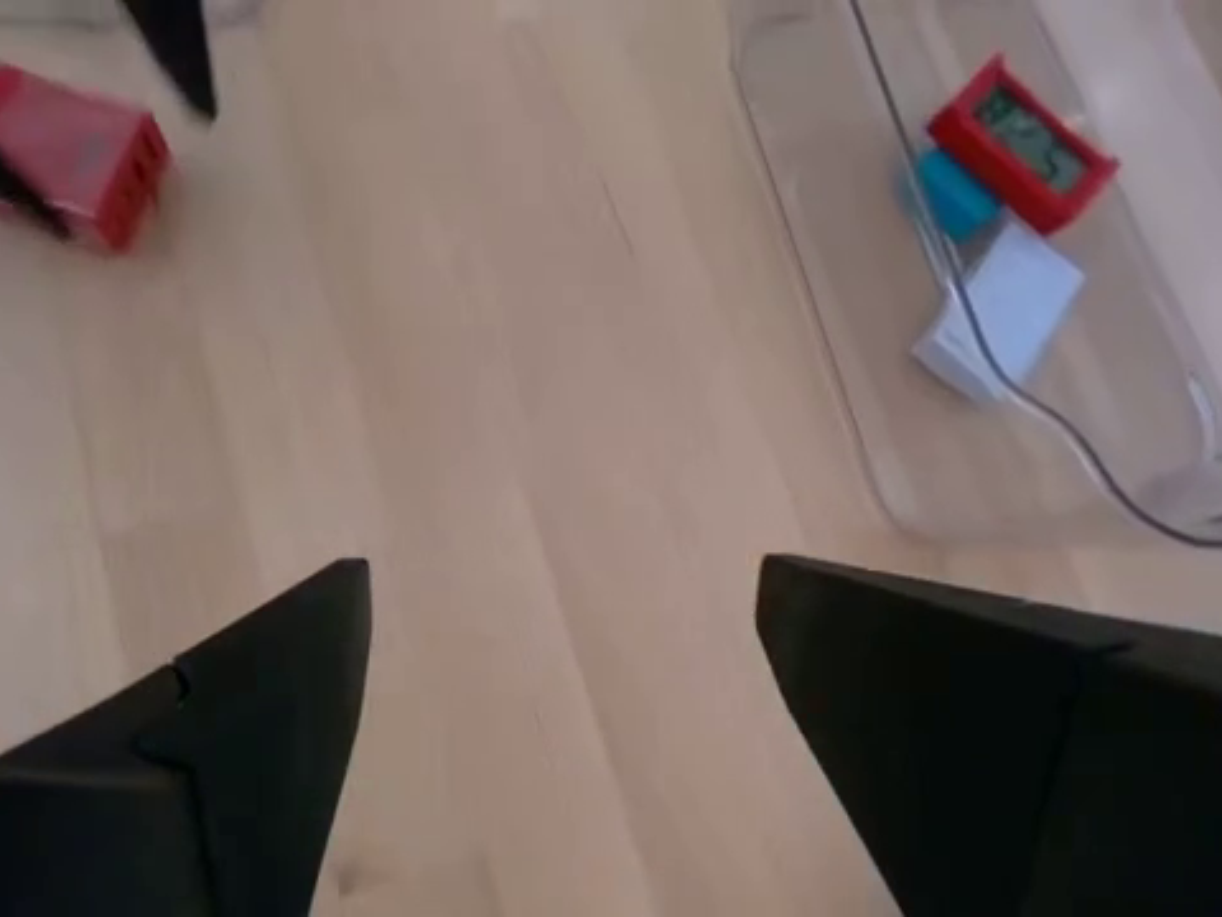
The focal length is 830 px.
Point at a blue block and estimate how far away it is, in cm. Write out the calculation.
Position in the image: (963, 202)
Endpoints: (918, 164), (981, 227)
Size in pixels = √((981 - 918)² + (227 - 164)²) = 89 px
Physical size ≈ 3.4 cm
Depth = focal length · physical size / size in pixels = 830 · 3.4 / 89 = 31.7 cm
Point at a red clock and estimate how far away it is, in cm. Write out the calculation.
Position in the image: (996, 128)
Endpoints: (960, 92), (1084, 205)
Size in pixels = √((1084 - 960)² + (205 - 92)²) = 168 px
Physical size ≈ 6.1 cm
Depth = focal length · physical size / size in pixels = 830 · 6.1 / 168 = 30.1 cm
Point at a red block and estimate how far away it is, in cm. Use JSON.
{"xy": [80, 141], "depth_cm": 27.5}
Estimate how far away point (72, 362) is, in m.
0.28
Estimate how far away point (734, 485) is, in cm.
30.0
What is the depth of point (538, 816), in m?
0.27
